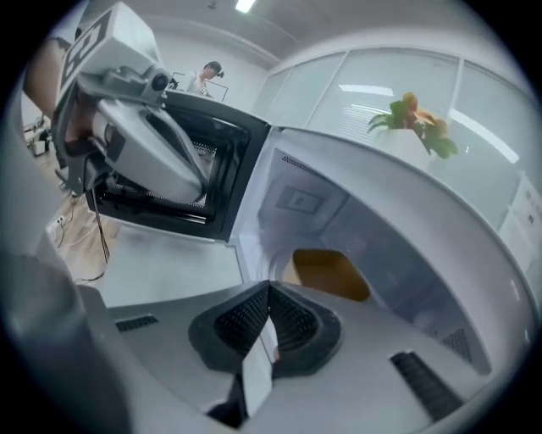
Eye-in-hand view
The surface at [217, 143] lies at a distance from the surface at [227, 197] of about 8.6 centimetres.
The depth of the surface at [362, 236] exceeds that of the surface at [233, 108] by 15.9 centimetres.
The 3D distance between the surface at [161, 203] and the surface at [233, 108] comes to 20.4 centimetres.
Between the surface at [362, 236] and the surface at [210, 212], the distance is 36.3 centimetres.
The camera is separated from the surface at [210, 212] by 22.6 centimetres.
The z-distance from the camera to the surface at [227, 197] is 20.8 centimetres.
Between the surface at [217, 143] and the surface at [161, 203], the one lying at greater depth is the surface at [161, 203].
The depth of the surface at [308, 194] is 29.1 centimetres.
